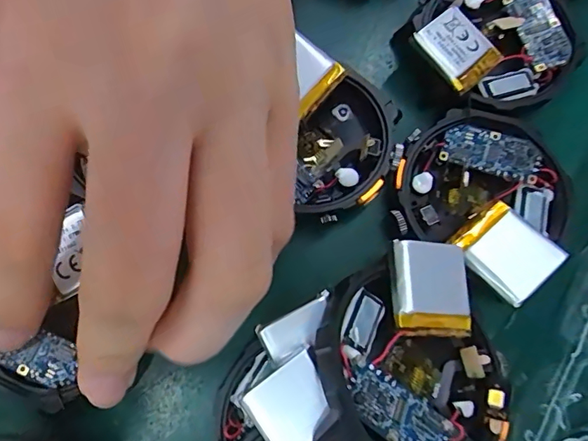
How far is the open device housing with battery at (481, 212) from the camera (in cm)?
13.0
